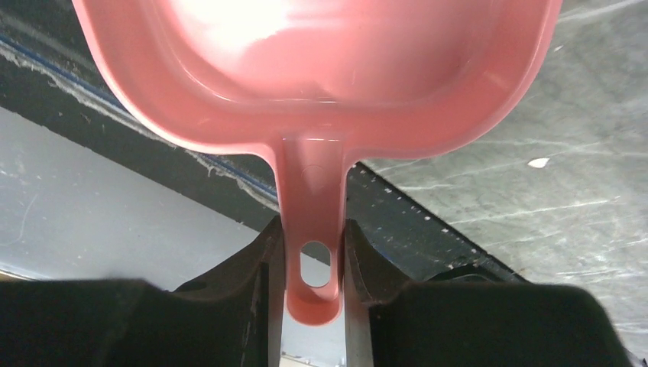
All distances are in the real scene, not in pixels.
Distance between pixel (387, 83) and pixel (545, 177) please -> 12.1 cm
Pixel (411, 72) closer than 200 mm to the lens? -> Yes
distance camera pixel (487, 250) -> 25.8 cm
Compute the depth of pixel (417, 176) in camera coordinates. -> 20.2 cm
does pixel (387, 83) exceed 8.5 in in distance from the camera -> No
